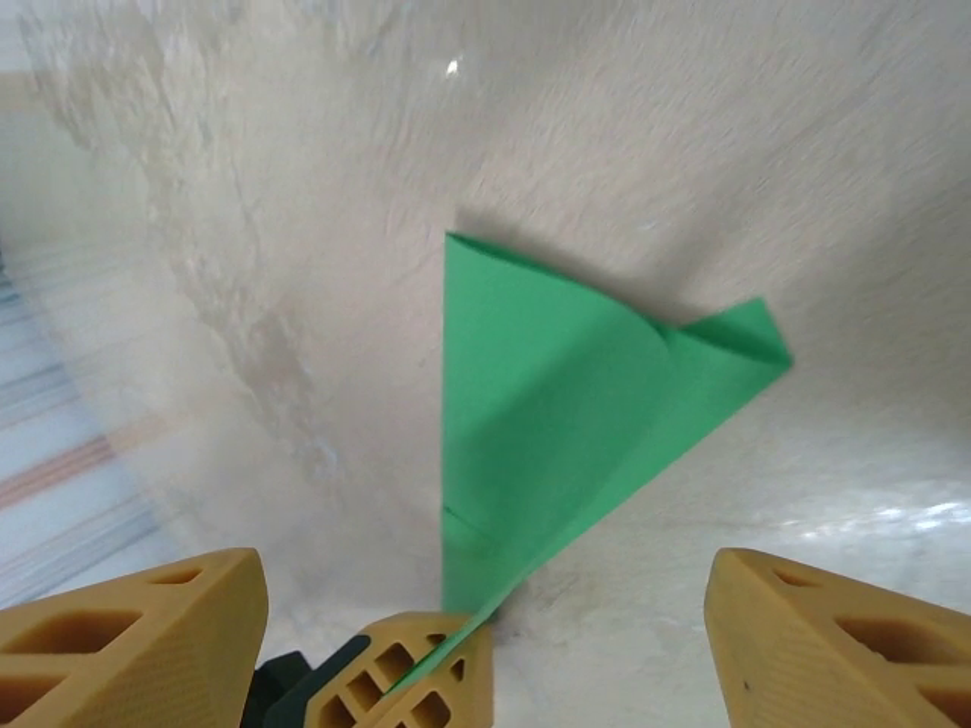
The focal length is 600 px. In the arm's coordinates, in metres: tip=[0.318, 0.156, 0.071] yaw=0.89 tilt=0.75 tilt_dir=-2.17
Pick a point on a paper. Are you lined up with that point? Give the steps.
Paper: at (562, 395)
Going straight down, the gripper lands at: (668, 417)
Offset right in the picture ≈ -0.028 m
Offset up in the picture ≈ -0.006 m, after correcting for the viewing angle (in raw pixels, the point is above the landing spot)
Picture right, in the arm's axes = (cos(yaw), sin(yaw)) = (cos(0.89), sin(0.89)) = (0.629, 0.777)
Picture up, in the arm's axes = (-sin(yaw), cos(yaw)) = (-0.777, 0.629)
Move = offset right · picture right + offset up · picture up = -0.028 · (0.629, 0.777) + (-0.006) · (-0.777, 0.629) = (-0.013, -0.026) m
Goal = tip + move = (0.318, 0.156) + (-0.013, -0.026) = (0.305, 0.130) m
Distance to move = √((-0.013)² + (-0.026)²) = 0.029 m
Lined up (within 0.02 m)? 0.029 ≥ 0.02, so no
